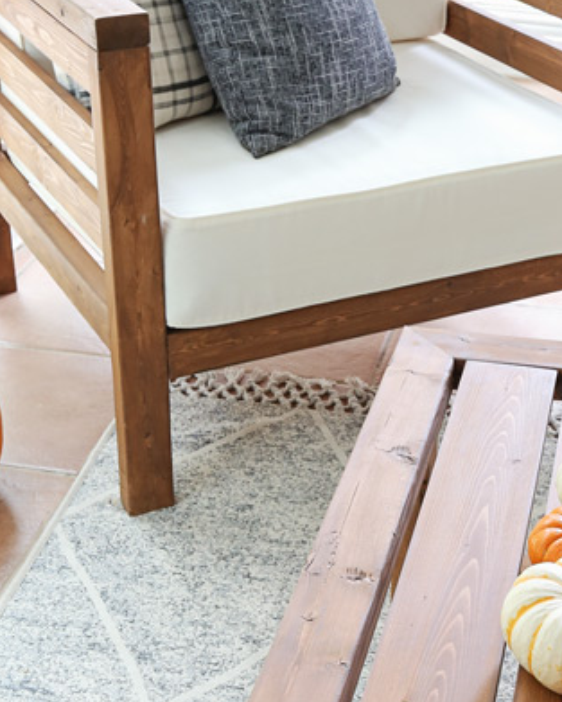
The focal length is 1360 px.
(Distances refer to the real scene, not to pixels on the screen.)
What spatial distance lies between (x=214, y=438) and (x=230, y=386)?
14 cm

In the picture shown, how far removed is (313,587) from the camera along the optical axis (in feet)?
3.93

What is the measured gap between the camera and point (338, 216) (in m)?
1.72

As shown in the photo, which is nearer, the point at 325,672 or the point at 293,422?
the point at 325,672

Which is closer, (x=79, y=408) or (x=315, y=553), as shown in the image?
(x=315, y=553)

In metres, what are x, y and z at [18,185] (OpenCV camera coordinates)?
(-0.41, -0.26, 2.15)

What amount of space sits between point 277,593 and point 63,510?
1.11 ft

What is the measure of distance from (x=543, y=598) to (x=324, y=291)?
74cm

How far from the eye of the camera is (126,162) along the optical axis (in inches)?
62.4

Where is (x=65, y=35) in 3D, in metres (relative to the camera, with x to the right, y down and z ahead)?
(-0.26, -0.38, 1.64)

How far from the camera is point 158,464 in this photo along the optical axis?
1821 millimetres

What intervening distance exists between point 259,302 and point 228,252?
0.31 ft

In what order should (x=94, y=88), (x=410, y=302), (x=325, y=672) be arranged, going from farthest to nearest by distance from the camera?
(x=410, y=302), (x=94, y=88), (x=325, y=672)

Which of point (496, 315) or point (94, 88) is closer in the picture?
point (94, 88)

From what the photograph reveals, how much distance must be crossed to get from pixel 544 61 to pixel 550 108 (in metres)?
0.13

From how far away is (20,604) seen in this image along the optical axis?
169 cm

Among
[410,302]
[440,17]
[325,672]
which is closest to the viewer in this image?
[325,672]

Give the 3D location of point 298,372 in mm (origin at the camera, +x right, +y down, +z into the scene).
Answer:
(29, 34, 2179)

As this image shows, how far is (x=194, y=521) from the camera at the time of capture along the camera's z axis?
72.0 inches

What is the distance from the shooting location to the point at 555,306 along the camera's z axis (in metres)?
2.38

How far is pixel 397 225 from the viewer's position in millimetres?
1766

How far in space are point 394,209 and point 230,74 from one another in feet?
0.95

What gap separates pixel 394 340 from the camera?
88.7 inches
